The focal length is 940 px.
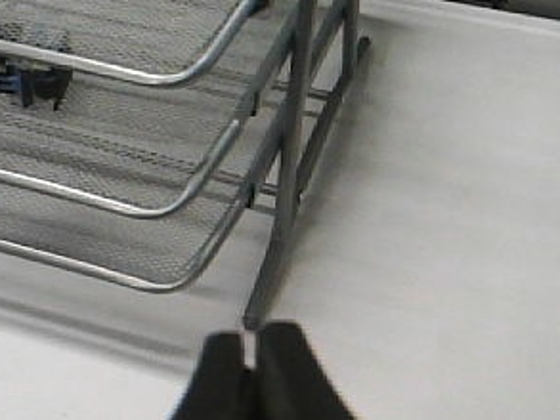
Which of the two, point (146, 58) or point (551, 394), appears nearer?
point (146, 58)

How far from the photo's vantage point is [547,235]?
56.7 cm

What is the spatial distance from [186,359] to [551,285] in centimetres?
20.9

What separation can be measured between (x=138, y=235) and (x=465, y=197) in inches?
8.00

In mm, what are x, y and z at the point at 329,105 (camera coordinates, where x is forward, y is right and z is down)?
(617, 33, -69)

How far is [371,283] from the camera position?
0.534m

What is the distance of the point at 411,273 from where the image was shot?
1.771 feet

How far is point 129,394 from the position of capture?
0.473 meters

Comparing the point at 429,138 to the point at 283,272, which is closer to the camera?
the point at 283,272

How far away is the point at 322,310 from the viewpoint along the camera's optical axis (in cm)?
51.7

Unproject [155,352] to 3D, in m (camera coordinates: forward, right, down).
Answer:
(0.492, -0.064, 0.073)

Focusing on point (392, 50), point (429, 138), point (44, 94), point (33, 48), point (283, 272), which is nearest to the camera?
point (33, 48)

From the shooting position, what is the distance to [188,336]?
0.500m

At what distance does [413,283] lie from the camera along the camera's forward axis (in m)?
0.535

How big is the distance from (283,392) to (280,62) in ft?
1.235

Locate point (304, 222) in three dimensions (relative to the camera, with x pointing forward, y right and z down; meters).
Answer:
(0.566, 0.015, 0.007)

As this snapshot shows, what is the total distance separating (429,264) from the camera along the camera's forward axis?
1.789ft

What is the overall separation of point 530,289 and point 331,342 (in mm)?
120

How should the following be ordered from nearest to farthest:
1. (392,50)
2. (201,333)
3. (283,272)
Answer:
(201,333) → (283,272) → (392,50)

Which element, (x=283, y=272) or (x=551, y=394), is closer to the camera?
(x=551, y=394)

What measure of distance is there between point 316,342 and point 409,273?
0.075 m

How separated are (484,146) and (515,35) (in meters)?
0.133

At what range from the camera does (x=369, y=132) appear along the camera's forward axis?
0.628 metres
